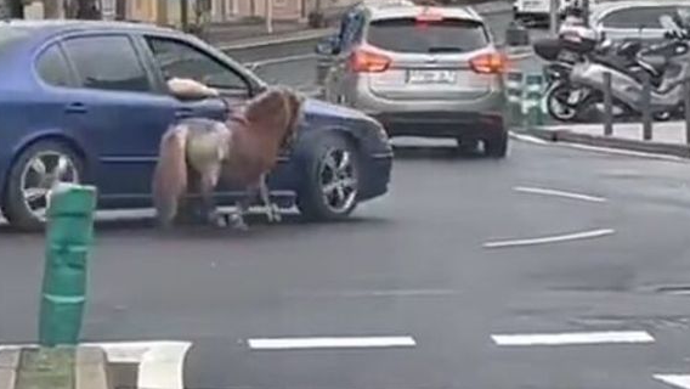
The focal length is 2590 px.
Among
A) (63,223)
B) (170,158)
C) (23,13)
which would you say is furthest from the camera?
(23,13)

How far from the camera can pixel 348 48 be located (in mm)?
27661

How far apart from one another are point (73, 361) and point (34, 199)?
7.24 m

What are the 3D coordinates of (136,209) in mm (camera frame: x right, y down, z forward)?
(-1457, 106, 18189)

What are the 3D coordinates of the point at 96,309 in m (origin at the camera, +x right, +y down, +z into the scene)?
(-1.24, 0.57, 13.05)

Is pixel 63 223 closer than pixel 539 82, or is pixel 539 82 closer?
pixel 63 223

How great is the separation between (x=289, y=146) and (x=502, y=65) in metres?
9.61

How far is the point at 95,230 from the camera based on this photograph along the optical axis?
17.4 metres

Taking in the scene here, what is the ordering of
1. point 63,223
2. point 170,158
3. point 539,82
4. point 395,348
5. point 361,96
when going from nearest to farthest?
point 63,223 → point 395,348 → point 170,158 → point 361,96 → point 539,82

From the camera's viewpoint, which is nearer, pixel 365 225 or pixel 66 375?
pixel 66 375

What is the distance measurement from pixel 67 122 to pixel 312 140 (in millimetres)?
1954

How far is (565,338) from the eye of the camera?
473 inches

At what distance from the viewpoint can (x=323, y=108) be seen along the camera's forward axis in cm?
1864

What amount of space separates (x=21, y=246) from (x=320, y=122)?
9.64 feet

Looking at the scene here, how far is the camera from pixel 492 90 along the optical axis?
88.8 ft

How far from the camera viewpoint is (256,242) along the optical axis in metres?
16.8

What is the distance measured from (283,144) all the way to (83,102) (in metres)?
1.38

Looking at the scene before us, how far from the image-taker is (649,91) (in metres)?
31.1

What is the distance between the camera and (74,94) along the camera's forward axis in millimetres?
17425

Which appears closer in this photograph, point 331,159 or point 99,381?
point 99,381

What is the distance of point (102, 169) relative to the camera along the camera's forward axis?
1739 centimetres

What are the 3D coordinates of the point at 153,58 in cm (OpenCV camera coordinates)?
(-133, -94, 1806)

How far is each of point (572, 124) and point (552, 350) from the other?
23.3 metres
